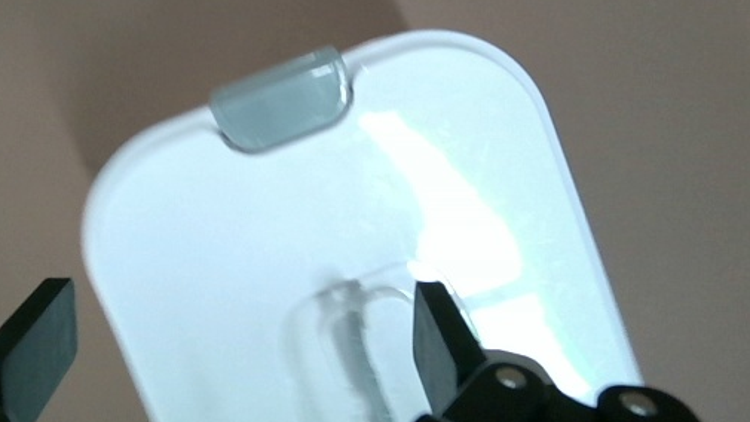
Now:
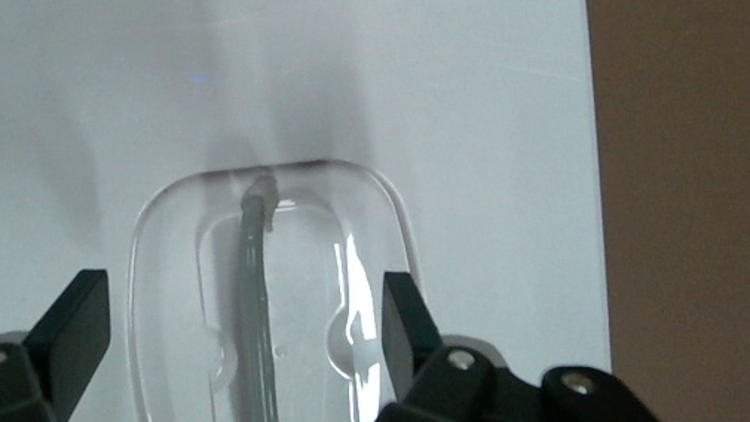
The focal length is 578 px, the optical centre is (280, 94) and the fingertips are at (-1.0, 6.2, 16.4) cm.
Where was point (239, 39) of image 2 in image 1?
[311, 205]
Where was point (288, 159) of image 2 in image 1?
[365, 271]
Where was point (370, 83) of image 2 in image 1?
[407, 208]
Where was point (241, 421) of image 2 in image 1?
out of view
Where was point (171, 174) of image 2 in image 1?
[291, 300]
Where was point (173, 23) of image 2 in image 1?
[265, 207]
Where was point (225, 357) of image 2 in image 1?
[357, 402]
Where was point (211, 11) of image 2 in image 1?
[287, 193]
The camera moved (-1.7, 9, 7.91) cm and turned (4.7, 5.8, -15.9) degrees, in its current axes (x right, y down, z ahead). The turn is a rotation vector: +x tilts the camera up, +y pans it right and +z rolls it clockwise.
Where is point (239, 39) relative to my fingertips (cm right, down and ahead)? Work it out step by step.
Match in image 1: (311, 205)
Lens distortion: small
With the camera's turn undone = (311, 205) rotated by (-4.7, -5.8, 15.9) degrees = (214, 251)
Parallax in y = 251 - 39 = 212 px
Pixels from centre = 251 - 94 = 157 px
Depth = (focal length * move down - pixels from centre * move ahead) / parallax = (578 * 9 - 157 * 7.91) / 212 = (5202 - 1241.87) / 212 = 3960.13 / 212 = 18.7 cm
Right of the camera = (x - centre x) * depth / focal length = (239 - 280) * 18.7 / 578 = -1.3 cm
Down from the camera = (y - centre y) * depth / focal length = (39 - 94) * 18.7 / 578 = -1.8 cm
From the fingertips = (right, down, depth) - fingertips = (-1.3, -1.8, 18.7) - (-1.0, 6.2, 16.4) = (-0.3, -8.0, 2.3) cm
Would the fingertips close on that exact spot? no
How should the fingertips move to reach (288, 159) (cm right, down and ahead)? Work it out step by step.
Match in image 1: (365, 271)
Lens distortion: small
With the camera's turn undone = (365, 271) rotated by (-4.7, -5.8, 15.9) degrees = (249, 332)
Parallax in y = 332 - 159 = 173 px
Pixels from centre = 332 - 94 = 238 px
Depth = (focal length * move down - pixels from centre * move ahead) / parallax = (578 * 9 - 238 * 7.91) / 173 = (5202 - 1882.58) / 173 = 3319.42 / 173 = 19.2 cm
Right of the camera = (x - centre x) * depth / focal length = (288 - 280) * 19.2 / 578 = 0.3 cm
Down from the camera = (y - centre y) * depth / focal length = (159 - 94) * 19.2 / 578 = 2.2 cm
From the fingertips = (right, down, depth) - fingertips = (0.3, 2.2, 19.2) - (-1.0, 6.2, 16.4) = (1.3, -4.0, 2.8) cm
Would the fingertips close on that exact spot? no
